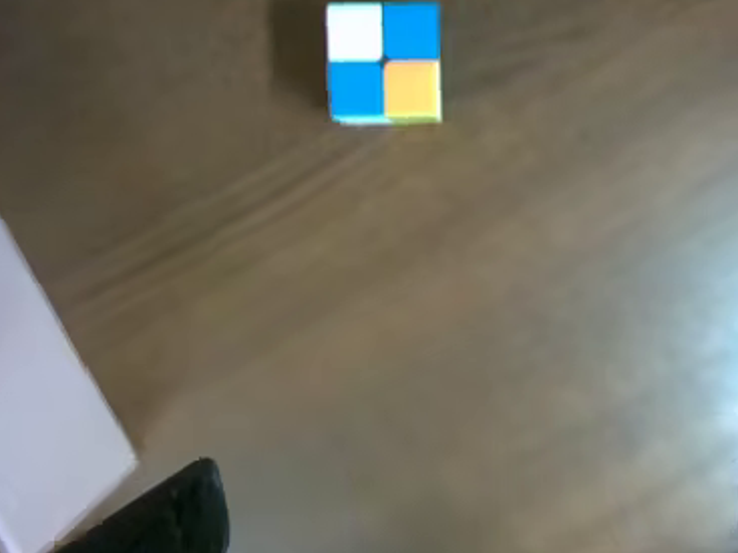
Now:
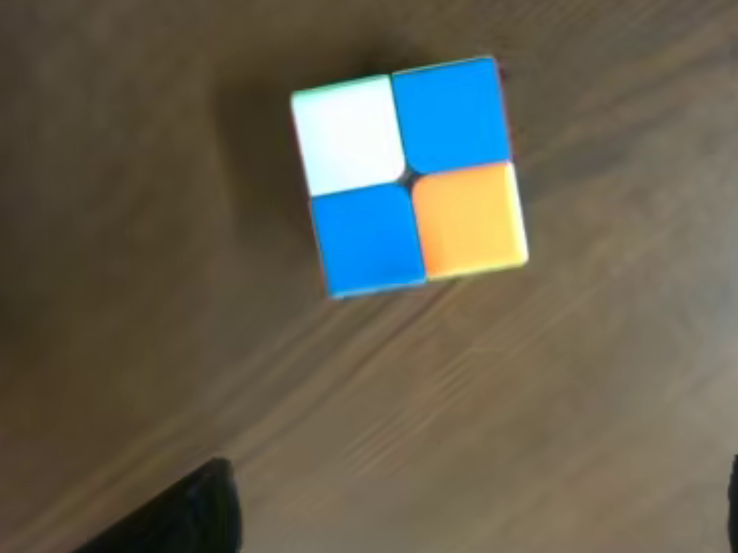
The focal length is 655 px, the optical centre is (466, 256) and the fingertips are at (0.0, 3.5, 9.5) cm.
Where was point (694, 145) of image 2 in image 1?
[546, 83]
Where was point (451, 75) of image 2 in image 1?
[414, 8]
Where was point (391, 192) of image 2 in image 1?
[373, 66]
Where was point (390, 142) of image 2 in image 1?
[376, 39]
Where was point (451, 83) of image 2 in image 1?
[414, 12]
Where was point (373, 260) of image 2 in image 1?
[358, 103]
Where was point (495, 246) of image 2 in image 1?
[423, 105]
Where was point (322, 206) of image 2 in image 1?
[334, 68]
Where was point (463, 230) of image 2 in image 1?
[407, 93]
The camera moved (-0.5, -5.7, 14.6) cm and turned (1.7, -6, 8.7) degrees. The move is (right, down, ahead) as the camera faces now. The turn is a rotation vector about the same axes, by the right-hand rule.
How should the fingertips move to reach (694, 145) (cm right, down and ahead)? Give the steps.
Same point in image 1: (546, 83)
Lens distortion: small
With the camera's turn undone = (546, 83) rotated by (-1.7, 6, -8.7) degrees = (590, 86)
Parallax in x = 590 - 694 = -104 px
Pixels from centre = 590 - 466 = 124 px
Depth = (focal length * move right - pixels from centre * move ahead) / parallax = (655 * (-0.5) - 124 * 14.6) / (-104) = (-327.5 - 1810.4) / (-104) = -2137.9 / (-104) = 20.6 cm
Right of the camera = (x - centre x) * depth / focal length = (694 - 466) * 20.6 / 655 = 7.2 cm
Down from the camera = (y - centre y) * depth / focal length = (145 - 256) * 20.6 / 655 = -3.5 cm
From the fingertips = (right, down, depth) - fingertips = (7.2, -3.5, 20.6) - (0.0, 3.5, 9.5) = (7.2, -7.0, 11.1) cm
Between the fingers? no
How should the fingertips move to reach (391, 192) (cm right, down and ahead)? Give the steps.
Same point in image 1: (373, 66)
Lens distortion: small
With the camera's turn undone = (373, 66) rotated by (-1.7, 6, -8.7) degrees = (417, 100)
Parallax in y = 100 - 192 = -92 px
Pixels from centre = 100 - 256 = -156 px
Depth = (focal length * move down - pixels from centre * move ahead) / parallax = (655 * (-5.7) - (-156) * 14.6) / (-92) = (-3733.5 - (-2277.6)) / (-92) = -1455.9 / (-92) = 15.8 cm
Right of the camera = (x - centre x) * depth / focal length = (391 - 466) * 15.8 / 655 = -1.8 cm
Down from the camera = (y - centre y) * depth / focal length = (192 - 256) * 15.8 / 655 = -1.5 cm
From the fingertips = (right, down, depth) - fingertips = (-1.8, -1.5, 15.8) - (0.0, 3.5, 9.5) = (-1.8, -5.0, 6.3) cm
Between the fingers? no
